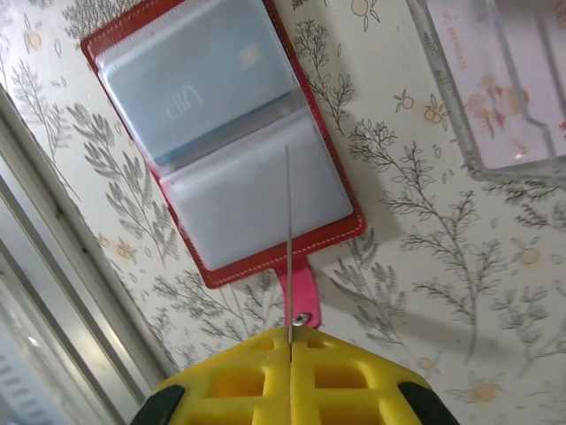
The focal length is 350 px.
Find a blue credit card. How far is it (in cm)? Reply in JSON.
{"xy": [203, 68], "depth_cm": 17.5}
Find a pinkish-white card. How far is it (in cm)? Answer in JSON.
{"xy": [508, 141], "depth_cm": 15.9}
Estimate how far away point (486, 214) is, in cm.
18.6
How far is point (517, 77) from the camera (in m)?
0.144
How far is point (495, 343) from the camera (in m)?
0.206
